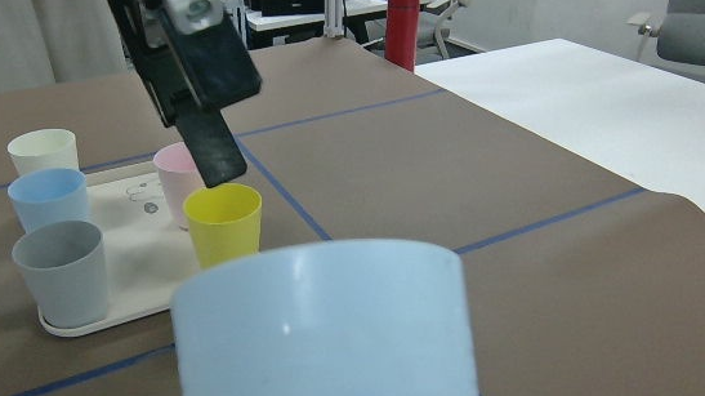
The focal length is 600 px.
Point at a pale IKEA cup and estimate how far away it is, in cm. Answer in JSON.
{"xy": [44, 148], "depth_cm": 74.0}
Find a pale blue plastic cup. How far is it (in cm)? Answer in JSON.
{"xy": [328, 365], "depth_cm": 11.1}
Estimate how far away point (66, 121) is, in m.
0.988
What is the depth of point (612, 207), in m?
0.704
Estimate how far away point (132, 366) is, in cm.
51.5
